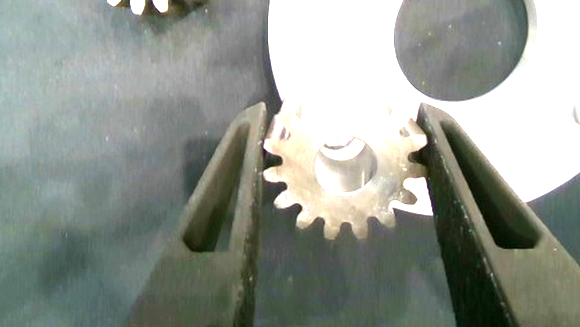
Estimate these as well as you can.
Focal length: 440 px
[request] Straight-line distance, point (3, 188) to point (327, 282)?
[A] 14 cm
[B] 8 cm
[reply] A
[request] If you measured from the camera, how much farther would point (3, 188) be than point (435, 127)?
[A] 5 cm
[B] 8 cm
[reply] B
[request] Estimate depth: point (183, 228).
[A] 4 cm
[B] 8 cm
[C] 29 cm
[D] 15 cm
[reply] B
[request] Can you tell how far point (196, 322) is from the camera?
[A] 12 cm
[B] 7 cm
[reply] B
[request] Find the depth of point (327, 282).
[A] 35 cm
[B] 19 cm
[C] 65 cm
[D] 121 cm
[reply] B
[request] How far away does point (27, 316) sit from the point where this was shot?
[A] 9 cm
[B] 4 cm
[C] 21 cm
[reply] C
